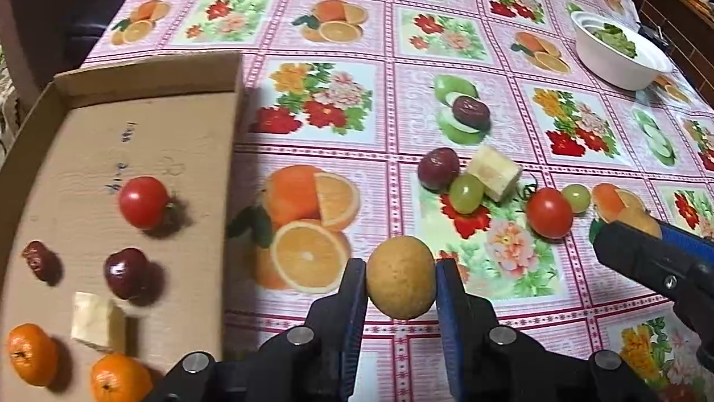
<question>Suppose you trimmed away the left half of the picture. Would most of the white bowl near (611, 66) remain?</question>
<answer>yes</answer>
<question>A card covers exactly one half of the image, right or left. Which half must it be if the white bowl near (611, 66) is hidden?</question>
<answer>right</answer>
